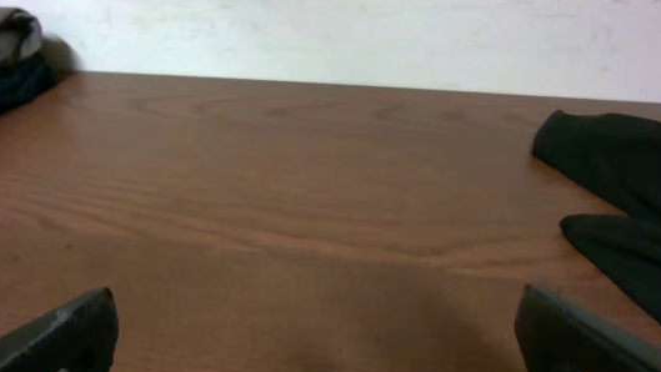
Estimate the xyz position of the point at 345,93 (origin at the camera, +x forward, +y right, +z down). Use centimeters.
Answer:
(58.2, 2.1, -13.4)

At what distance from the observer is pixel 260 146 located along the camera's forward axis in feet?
1.501

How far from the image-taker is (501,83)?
57.6 cm

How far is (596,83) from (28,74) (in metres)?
0.797

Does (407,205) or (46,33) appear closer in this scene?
(407,205)

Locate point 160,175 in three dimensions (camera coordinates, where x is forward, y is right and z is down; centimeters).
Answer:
(40.8, -17.4, -1.1)

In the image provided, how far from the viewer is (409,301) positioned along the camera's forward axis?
0.952ft

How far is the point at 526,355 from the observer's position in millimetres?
95

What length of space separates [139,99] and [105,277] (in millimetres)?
337

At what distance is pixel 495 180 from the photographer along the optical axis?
0.413m

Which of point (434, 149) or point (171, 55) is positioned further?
point (171, 55)

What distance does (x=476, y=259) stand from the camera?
0.324 meters

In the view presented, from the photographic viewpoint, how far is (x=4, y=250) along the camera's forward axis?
1.047ft

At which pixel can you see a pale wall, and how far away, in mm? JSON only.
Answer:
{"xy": [356, 11], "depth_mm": 541}

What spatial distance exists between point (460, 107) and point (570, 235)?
253 mm

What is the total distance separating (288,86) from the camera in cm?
59.7

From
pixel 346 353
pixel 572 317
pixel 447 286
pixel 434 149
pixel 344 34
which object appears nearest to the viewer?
pixel 572 317

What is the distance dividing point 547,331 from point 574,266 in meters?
0.277
